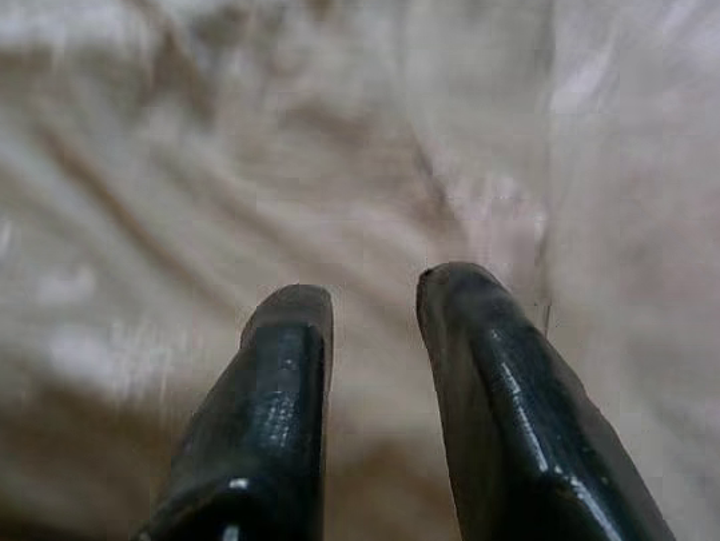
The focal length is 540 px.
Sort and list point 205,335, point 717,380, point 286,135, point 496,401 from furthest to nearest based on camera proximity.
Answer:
point 286,135, point 205,335, point 717,380, point 496,401

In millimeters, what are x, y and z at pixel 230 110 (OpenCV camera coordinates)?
(-80, -98, 332)

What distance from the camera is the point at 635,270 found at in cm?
22.0

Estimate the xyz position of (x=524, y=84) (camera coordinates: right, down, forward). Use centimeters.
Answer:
(10.0, -11.4, 32.9)

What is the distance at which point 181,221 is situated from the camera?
30.0 centimetres

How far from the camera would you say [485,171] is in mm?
302

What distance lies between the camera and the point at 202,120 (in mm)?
328

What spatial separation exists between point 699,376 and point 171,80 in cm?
32.1

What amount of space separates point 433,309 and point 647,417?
143 millimetres

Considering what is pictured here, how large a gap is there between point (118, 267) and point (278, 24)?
0.622 feet

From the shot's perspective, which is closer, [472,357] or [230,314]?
[472,357]

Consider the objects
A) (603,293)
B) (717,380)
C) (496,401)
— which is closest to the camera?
(496,401)

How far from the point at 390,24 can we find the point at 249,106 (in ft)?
0.364

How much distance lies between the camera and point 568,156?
272 mm

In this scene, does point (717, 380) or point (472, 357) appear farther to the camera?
point (717, 380)

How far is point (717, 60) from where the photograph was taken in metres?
0.236

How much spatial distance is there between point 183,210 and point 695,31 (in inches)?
10.66

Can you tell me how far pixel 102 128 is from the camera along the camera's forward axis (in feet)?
1.056

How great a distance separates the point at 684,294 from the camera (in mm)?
203

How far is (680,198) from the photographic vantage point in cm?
22.1

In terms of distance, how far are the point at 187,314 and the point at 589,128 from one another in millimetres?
224

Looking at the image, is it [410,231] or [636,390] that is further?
[410,231]

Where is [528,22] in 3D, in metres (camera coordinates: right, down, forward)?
(0.110, -0.163, 0.352)
